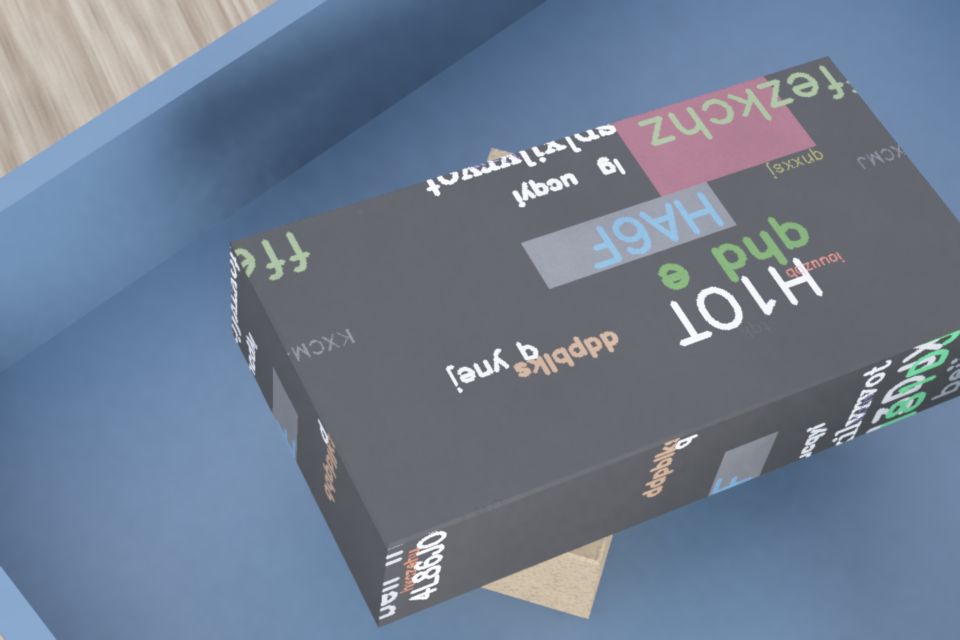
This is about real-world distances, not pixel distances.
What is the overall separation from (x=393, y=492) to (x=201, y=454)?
13.7 centimetres

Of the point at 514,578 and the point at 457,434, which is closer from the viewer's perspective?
the point at 457,434

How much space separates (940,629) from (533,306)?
0.160m

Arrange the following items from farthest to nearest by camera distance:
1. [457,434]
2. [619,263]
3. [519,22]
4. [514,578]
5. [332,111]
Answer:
[519,22] > [332,111] > [514,578] > [619,263] > [457,434]

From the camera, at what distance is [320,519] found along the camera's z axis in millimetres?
514

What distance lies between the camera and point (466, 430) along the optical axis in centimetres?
41.2

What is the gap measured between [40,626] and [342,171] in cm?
19.8

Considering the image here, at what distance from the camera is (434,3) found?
553 mm

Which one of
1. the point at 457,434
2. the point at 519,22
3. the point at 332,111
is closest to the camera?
the point at 457,434

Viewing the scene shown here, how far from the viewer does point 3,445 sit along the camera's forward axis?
0.523 m

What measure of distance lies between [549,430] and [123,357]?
17.4 cm

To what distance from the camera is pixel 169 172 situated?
519mm

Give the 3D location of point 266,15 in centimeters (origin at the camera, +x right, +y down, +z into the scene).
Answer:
(-6.0, -8.6, 50.8)

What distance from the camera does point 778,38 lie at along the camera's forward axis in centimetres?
59.5

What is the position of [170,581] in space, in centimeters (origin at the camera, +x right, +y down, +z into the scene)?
(-8.7, 7.4, 50.4)

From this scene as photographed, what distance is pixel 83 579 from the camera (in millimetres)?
504

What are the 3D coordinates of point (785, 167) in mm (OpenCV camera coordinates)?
(80, -40, 470)

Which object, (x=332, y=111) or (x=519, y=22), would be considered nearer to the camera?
(x=332, y=111)

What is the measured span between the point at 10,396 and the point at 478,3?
190 millimetres

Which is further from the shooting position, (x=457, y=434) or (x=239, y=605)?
(x=239, y=605)

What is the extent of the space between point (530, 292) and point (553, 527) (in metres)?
0.058

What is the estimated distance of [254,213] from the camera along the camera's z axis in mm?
561

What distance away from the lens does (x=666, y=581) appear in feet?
1.660
